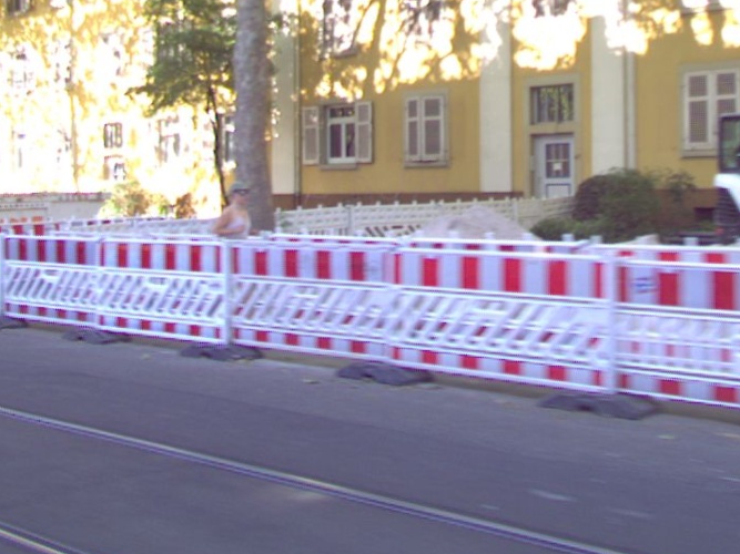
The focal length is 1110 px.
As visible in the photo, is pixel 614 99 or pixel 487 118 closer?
pixel 614 99

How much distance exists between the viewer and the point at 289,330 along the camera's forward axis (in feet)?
40.1

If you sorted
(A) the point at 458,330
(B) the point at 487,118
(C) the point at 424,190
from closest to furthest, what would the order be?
1. (A) the point at 458,330
2. (B) the point at 487,118
3. (C) the point at 424,190

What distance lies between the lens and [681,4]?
22810 mm

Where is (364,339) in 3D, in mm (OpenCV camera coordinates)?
(-45, 505, 9429)

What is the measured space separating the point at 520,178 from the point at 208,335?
1622 centimetres

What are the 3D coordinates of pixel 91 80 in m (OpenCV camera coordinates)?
(-9.52, -6.57, 37.58)

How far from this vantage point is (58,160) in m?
39.3

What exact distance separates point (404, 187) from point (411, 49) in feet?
11.3

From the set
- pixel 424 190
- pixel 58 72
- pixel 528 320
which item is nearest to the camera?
pixel 528 320

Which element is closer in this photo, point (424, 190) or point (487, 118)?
point (487, 118)

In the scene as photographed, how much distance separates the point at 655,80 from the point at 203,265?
15423 millimetres

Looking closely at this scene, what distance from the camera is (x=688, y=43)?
2279cm

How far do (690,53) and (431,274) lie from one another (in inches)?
630

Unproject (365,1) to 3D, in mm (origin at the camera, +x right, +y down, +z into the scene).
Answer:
(-103, -7093, 28849)

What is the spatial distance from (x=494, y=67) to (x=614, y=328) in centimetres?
1680

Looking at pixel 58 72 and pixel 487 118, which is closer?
pixel 487 118

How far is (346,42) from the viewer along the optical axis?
29342mm

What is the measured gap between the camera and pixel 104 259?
1170 cm

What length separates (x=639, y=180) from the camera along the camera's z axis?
818 inches

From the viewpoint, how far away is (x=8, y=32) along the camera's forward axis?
135ft

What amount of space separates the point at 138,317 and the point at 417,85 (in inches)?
619

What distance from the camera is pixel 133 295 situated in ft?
45.8
